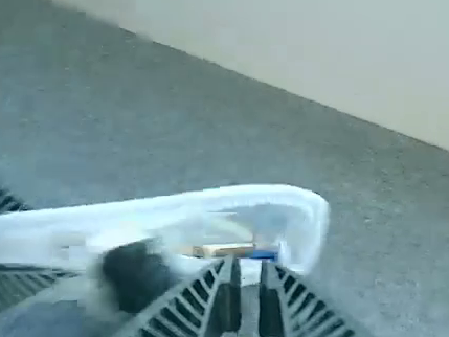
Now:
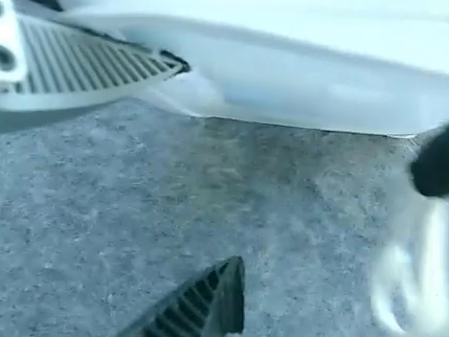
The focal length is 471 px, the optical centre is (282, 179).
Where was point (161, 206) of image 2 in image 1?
out of view
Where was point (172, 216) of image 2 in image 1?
out of view
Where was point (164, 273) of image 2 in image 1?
out of view
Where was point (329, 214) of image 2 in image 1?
hidden
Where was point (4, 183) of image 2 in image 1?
out of view
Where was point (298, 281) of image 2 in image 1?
out of view
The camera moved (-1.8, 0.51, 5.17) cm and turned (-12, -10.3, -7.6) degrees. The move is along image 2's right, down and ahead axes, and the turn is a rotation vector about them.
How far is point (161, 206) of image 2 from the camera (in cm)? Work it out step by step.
Same point in image 1: out of view, so can't triangulate
Estimated depth: about 25.9 cm
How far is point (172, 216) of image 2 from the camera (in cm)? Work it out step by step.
Same point in image 1: out of view, so can't triangulate
Estimated depth: about 25.7 cm
